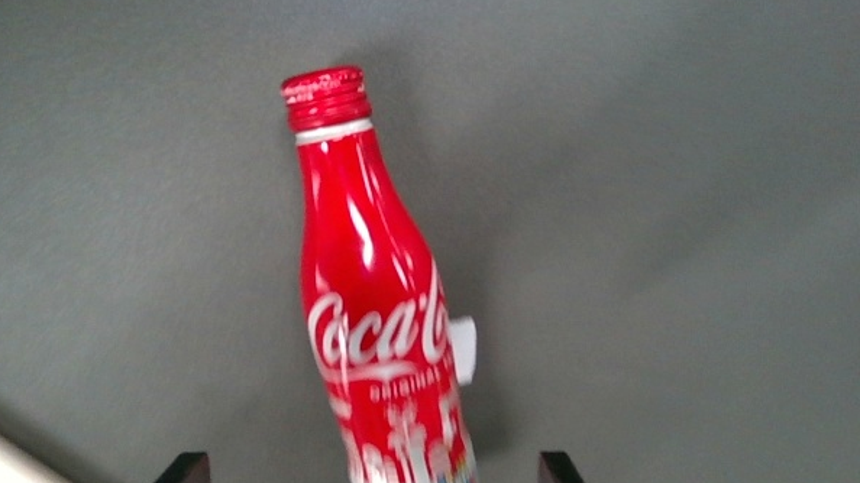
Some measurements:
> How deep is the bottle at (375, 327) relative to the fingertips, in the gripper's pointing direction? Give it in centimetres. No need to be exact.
3 centimetres.
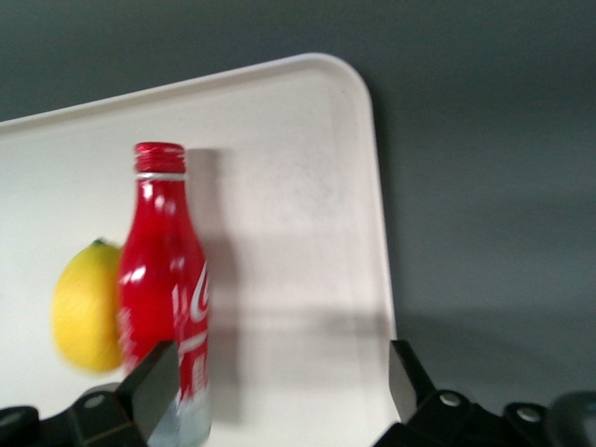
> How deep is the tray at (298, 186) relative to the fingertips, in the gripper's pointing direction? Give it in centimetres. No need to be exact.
9 centimetres.
